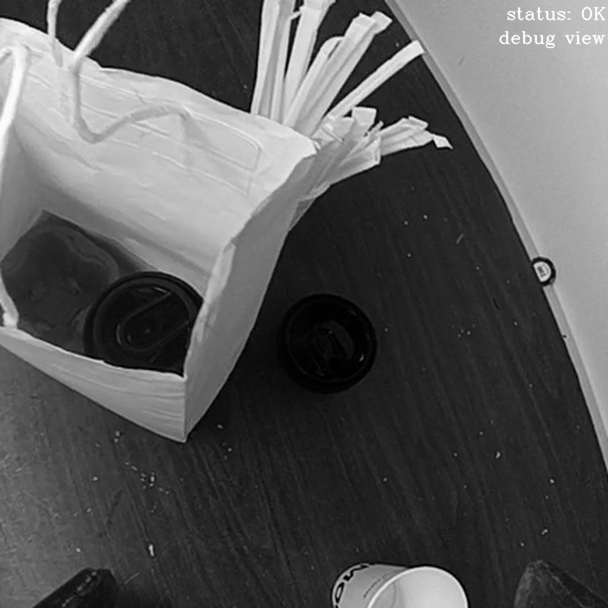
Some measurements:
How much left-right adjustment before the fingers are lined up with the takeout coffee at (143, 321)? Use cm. left by 11.3cm
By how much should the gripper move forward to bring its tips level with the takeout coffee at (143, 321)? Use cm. 22.6cm
